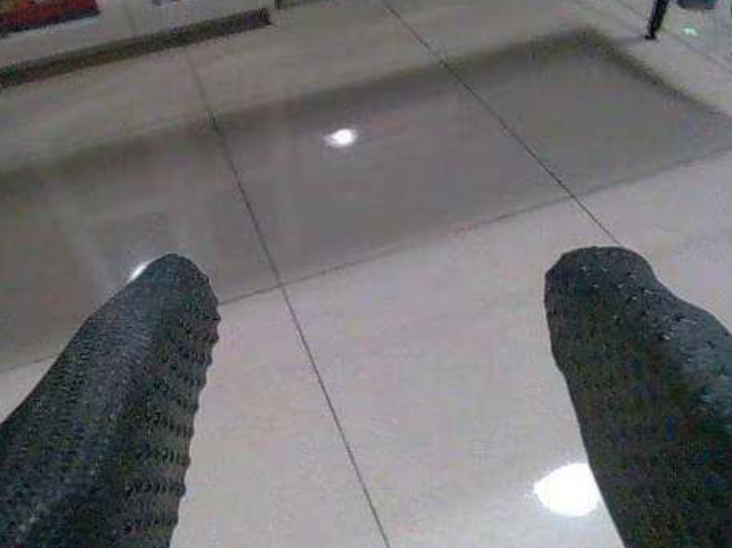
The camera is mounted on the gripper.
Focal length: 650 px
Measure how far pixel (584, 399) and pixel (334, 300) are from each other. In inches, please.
37.1 inches
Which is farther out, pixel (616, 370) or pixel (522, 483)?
pixel (522, 483)
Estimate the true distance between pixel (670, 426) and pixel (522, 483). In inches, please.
32.8 inches
